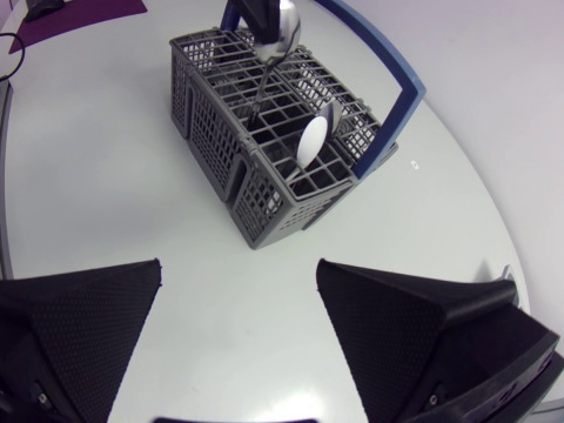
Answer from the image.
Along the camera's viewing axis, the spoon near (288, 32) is 13 centimeters out.
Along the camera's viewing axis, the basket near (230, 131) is 20 centimeters out.
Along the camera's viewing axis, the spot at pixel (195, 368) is 21 centimeters out.
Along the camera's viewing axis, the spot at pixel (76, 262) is 21 centimeters out.
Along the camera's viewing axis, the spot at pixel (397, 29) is 57 centimeters out.
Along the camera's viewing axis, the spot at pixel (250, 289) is 26 centimeters out.
